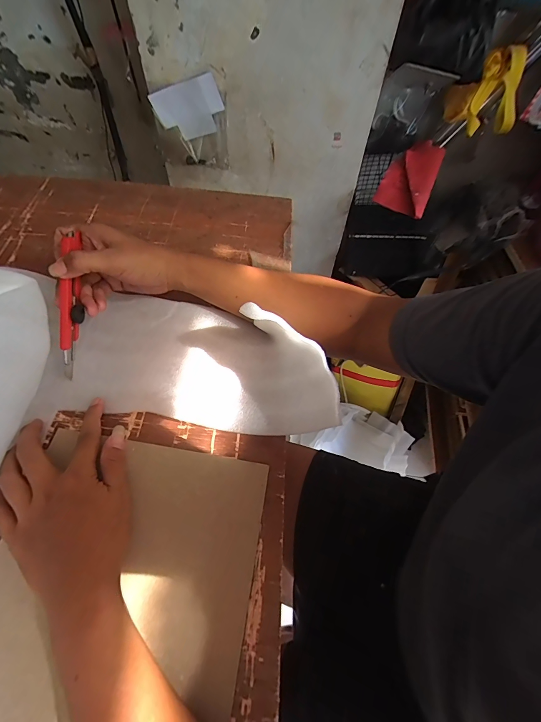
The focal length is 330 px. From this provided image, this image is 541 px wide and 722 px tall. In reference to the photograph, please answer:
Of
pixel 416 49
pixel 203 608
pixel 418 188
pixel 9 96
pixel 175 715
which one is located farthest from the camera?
pixel 9 96

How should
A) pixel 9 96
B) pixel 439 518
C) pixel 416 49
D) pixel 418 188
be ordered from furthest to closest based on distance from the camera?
pixel 9 96 → pixel 418 188 → pixel 416 49 → pixel 439 518

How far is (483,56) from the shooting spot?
0.57 metres

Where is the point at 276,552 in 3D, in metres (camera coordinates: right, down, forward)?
(0.006, 0.186, 0.316)

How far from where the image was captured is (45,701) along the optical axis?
0.25m

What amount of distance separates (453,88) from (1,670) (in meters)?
0.98

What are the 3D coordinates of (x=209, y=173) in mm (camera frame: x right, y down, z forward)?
(-142, -435, 768)

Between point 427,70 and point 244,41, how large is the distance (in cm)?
31.8

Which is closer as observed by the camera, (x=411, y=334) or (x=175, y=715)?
(x=175, y=715)

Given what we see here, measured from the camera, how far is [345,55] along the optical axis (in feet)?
1.83

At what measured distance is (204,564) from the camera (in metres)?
0.30

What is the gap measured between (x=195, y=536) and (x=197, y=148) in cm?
75.7

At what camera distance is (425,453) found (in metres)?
1.28

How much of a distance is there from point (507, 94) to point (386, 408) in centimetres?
89.0

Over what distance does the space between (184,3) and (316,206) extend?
1.373 feet

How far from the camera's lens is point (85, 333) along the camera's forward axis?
415mm

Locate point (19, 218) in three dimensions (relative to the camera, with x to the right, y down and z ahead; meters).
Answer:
(-0.412, -0.234, 0.540)

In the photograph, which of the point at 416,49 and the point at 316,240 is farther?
the point at 316,240

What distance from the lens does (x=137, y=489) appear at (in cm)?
32.4

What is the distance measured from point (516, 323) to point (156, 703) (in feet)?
1.21

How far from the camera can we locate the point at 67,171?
1.04 m

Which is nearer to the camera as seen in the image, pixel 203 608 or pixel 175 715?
pixel 175 715

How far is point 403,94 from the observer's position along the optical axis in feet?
2.15
